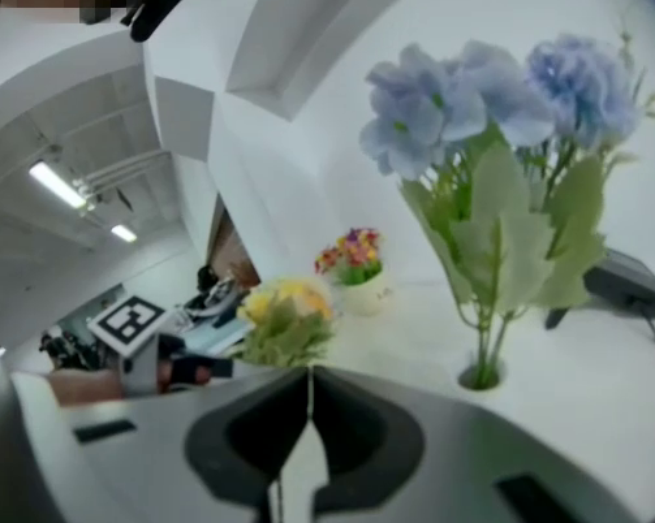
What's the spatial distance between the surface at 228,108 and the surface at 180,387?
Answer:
About 64.4 centimetres.
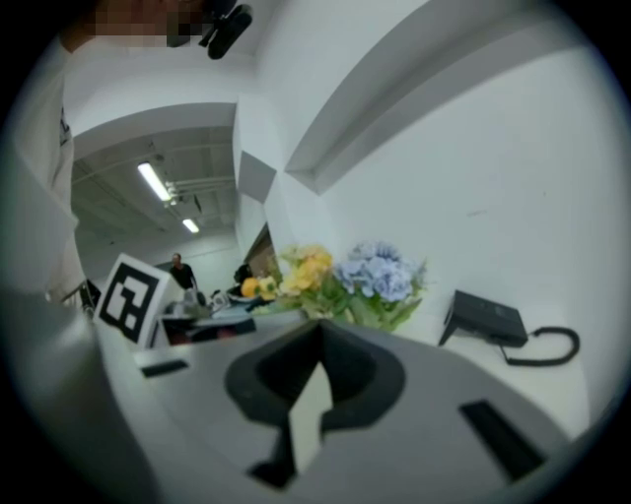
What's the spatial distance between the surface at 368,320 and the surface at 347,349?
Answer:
About 12.5 centimetres.
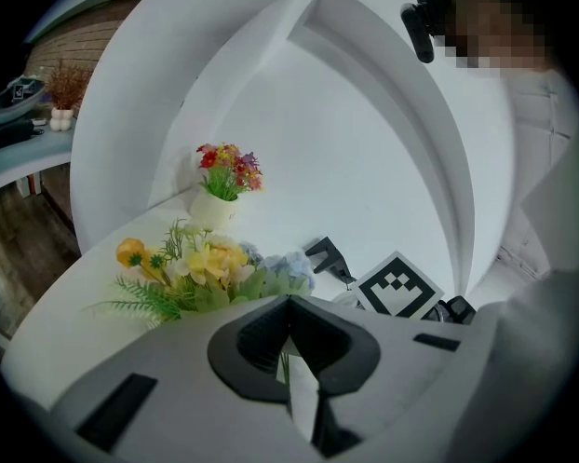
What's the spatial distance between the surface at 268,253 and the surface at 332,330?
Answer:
About 33.0 centimetres.
